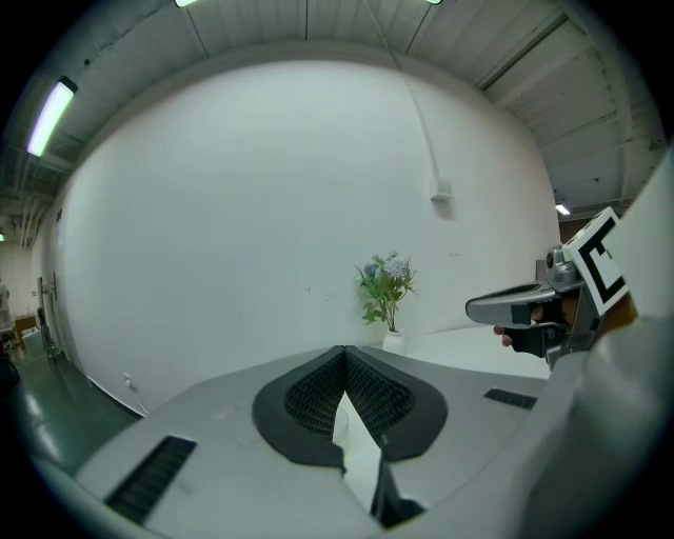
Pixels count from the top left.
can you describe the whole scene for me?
it's a wide fisheye view of an indoor space with a big white wall and a pale ceiling with lights. a white vase of blue flowers and green leaves stands near the wall, with a gripper's dark jaws in the foreground. on the right, a hand is holding another device with a black and white marker near it.
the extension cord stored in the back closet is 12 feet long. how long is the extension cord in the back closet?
it's 12 feet long.
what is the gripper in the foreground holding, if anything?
nothing, it looks empty
How much more depth does point (285, 166) have than the flower vase at (392, 340)?
11.9 cm
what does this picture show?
a fisheye view over a gripper's jaws toward a white wall, with a vase of flowers by it and a hand holding a device on the right.
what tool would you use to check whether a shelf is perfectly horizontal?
a spirit level
